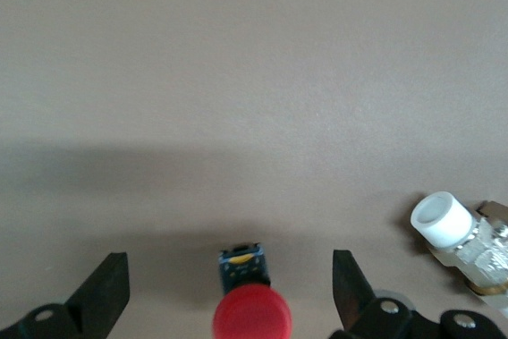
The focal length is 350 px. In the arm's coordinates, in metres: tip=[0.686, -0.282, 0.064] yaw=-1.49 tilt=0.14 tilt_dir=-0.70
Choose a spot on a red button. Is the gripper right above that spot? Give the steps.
Red button: pixel (252, 311)
Where the gripper would land: (229, 219)
Offset right in the image ≈ 0.009 m
Offset up in the image ≈ -0.027 m
Image right, in the arm's axes = (cos(yaw), sin(yaw)) = (cos(-1.49), sin(-1.49)) = (0.081, -0.997)
Image up, in the arm's axes = (-sin(yaw), cos(yaw)) = (0.997, 0.081)
Move = offset right × image right + offset up × image up = 0.009 × (0.081, -0.997) + (-0.027) × (0.997, 0.081) = (-0.026, -0.011) m
Target = tip + move = (0.686, -0.282) + (-0.026, -0.011) = (0.660, -0.293) m
Length of the move = √((-0.026)² + (-0.011)²) = 0.028 m
Lined up (within 0.02 m)? 0.028 ≥ 0.02, so no
